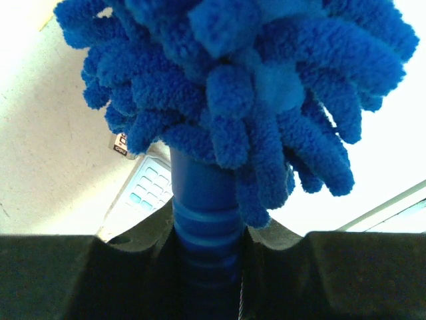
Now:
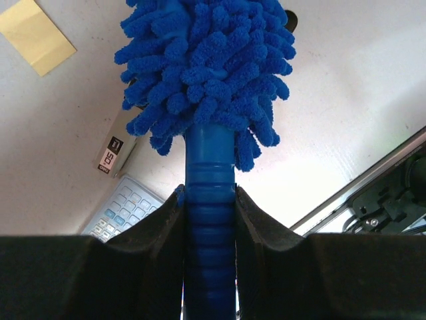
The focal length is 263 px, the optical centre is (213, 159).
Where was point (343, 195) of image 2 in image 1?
out of view
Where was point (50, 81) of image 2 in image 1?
[49, 36]
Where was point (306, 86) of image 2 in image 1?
[410, 13]
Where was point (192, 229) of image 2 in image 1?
moved
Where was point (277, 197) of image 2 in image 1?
hidden
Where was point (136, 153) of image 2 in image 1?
hidden
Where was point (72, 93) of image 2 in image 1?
[77, 50]
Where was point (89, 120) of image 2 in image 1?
hidden
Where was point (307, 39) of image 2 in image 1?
out of view
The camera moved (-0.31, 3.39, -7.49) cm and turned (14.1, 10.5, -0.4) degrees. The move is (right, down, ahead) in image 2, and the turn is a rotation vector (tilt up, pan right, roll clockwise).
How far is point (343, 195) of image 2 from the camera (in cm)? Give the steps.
In image 1: out of view, so can't triangulate
Estimated depth: about 32.7 cm
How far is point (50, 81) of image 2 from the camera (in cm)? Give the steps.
In image 1: (49, 36)
Lens distortion: small
Without the rotation = (49, 36) rotated by (-14.1, -10.5, 0.4) degrees = (-8, 96)
Parallax in x = -8 - 50 = -58 px
Pixels from centre = -8 - 213 = -221 px
Depth = (focal length * move right - pixels from centre * move ahead) / parallax = (263 * (-0.31) - (-221) * (-7.49)) / (-58) = (-81.53 - 1655.29) / (-58) = -1736.82 / (-58) = 29.9 cm
